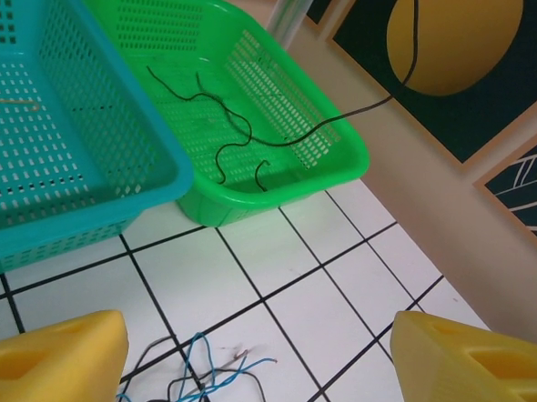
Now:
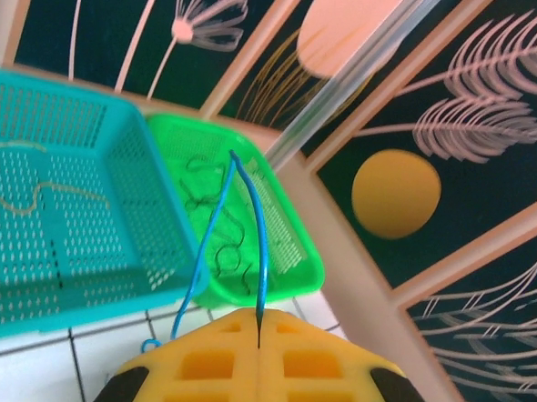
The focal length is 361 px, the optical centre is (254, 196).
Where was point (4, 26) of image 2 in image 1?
out of view
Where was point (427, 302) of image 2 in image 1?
[517, 167]
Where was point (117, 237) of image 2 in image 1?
[69, 154]
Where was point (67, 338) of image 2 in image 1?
[4, 295]
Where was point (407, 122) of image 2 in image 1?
out of view
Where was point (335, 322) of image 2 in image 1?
[391, 219]
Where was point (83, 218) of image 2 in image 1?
[13, 136]
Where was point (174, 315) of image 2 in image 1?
[165, 241]
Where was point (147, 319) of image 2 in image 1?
[128, 252]
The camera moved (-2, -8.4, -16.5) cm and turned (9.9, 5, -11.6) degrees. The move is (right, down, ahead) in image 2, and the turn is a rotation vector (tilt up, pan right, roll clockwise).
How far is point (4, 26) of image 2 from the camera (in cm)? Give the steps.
Match in image 1: out of view, so can't triangulate
Depth by eye ≈ 43.4 cm
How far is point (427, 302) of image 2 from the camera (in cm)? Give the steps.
Match in image 1: (517, 167)
Lens distortion: small
Corrected for the turn = (517, 167) rotated by (-9.9, -5, 11.6) degrees = (469, 277)
Parallax in x = 469 - 427 = 42 px
Pixels from centre = 469 - 254 = 215 px
Depth = (focal length × move right - pixels from centre × move ahead) / parallax = (361 × (-2) - 215 × (-16.5)) / 42 = (-722 - (-3547.5)) / 42 = 2825.5 / 42 = 67.3 cm
